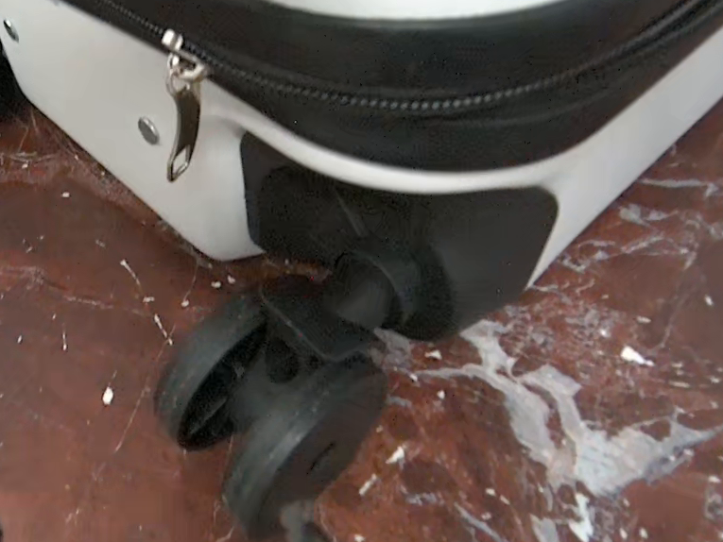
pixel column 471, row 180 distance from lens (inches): 6
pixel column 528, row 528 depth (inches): 9
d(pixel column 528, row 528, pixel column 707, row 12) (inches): 5
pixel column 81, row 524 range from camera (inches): 8
